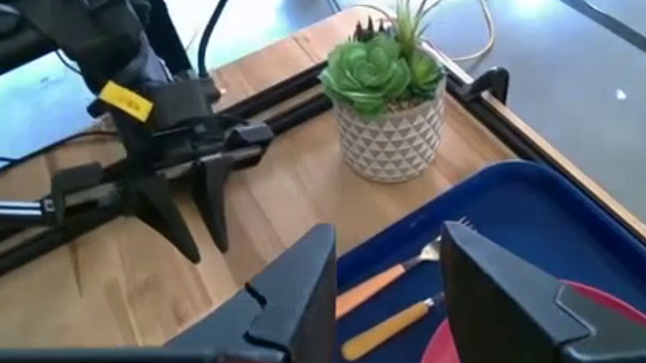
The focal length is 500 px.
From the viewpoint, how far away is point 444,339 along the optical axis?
18.74 inches

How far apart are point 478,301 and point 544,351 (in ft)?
0.069

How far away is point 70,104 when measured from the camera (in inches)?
84.57

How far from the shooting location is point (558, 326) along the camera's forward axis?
0.063 metres

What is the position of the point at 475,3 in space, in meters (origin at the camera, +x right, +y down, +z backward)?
(0.677, -0.788, -2.157)

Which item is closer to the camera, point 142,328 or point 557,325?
point 557,325

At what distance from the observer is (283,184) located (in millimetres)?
655

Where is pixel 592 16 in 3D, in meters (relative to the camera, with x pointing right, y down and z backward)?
(1.126, -0.689, -2.000)

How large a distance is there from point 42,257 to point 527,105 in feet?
5.321

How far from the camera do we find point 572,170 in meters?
0.588

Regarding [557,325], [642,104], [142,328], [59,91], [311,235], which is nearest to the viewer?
[557,325]

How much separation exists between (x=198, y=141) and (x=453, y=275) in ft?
1.193

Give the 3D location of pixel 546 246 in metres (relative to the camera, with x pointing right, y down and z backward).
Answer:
(0.248, 0.072, -0.548)

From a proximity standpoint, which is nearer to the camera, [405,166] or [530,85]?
[405,166]

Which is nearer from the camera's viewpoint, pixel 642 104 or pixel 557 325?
pixel 557 325

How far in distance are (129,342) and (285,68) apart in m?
0.438

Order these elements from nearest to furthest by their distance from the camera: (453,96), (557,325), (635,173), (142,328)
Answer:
(557,325) → (142,328) → (453,96) → (635,173)

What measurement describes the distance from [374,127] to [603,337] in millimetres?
490

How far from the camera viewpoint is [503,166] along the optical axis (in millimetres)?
595

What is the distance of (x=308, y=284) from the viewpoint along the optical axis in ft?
0.247

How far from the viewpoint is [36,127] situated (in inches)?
82.45

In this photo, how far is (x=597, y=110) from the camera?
5.641ft

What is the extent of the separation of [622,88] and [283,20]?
55.85 inches
